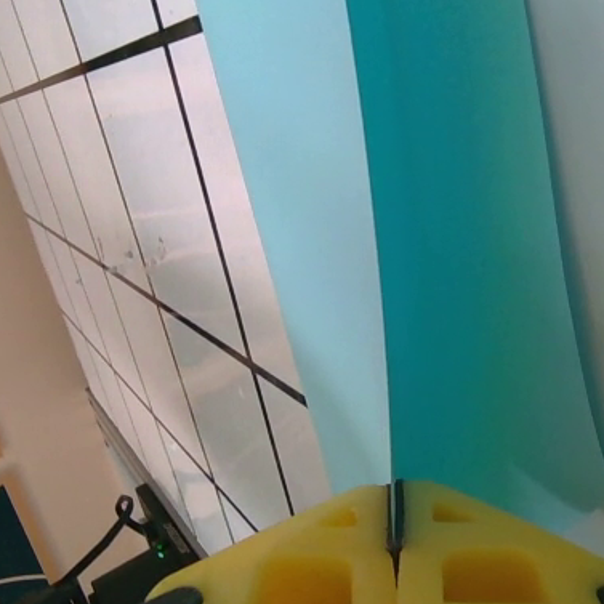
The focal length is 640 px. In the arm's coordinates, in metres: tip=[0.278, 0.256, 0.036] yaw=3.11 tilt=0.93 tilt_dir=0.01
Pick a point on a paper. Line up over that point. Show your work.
Paper: pixel (431, 215)
Where the gripper would land: (462, 478)
Gap right in the picture ≈ -0.008 m
Gap up in the picture ≈ 0.042 m
Picture right, in the arm's axes = (cos(yaw), sin(yaw)) = (cos(3.11), sin(3.11)) = (-1.000, 0.032)
Picture up, in the arm's axes = (-sin(yaw), cos(yaw)) = (-0.032, -1.000)
Move = gap right · picture right + gap up · picture up = -0.008 · (-1.000, 0.032) + 0.042 · (-0.032, -1.000) = (0.007, -0.042) m
Target = tip + move = (0.278, 0.256) + (0.007, -0.042) = (0.285, 0.214) m
Length of the move = √(0.007² + (-0.042)²) = 0.043 m
Lined up already (within 0.02 m)? 0.043 ≥ 0.02, so no
